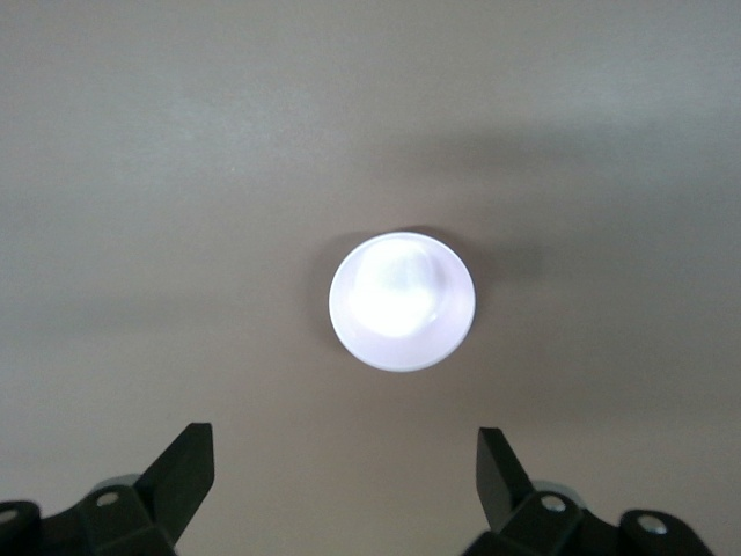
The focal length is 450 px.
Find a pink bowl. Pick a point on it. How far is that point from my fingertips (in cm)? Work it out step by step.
Where the fingertips would meet: pixel (345, 452), depth ≈ 16.4 cm
Pink bowl: pixel (402, 300), depth ≈ 39.3 cm
Ahead = object depth - fingertip depth = 39.3 - 16.4 = 22.9 cm
Right of the fingertips ≈ 3.5 cm
Down from the fingertips ≈ -4.7 cm
Total distance = sqrt(ahead^2 + right^2 + down^2) = sqrt(22.9^2 + 3.5^2 + (-4.7)^2) = 23.6 cm
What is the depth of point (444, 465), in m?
0.45
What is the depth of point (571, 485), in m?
0.45
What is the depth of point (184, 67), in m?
0.35
